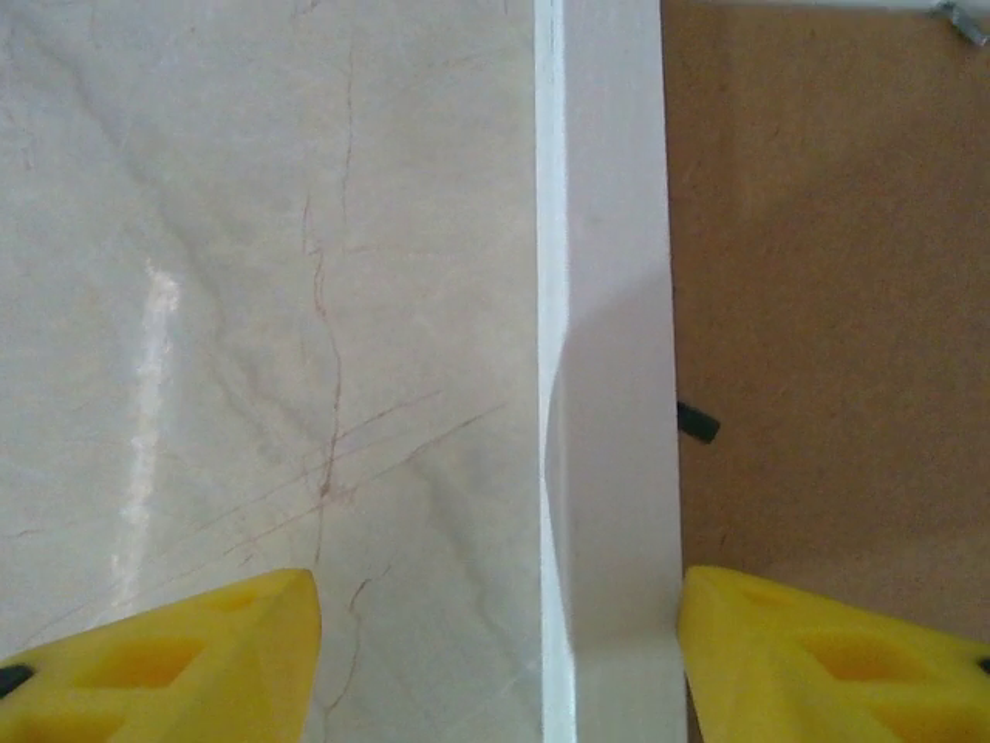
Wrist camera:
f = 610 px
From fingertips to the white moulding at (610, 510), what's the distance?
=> About 2.3 cm
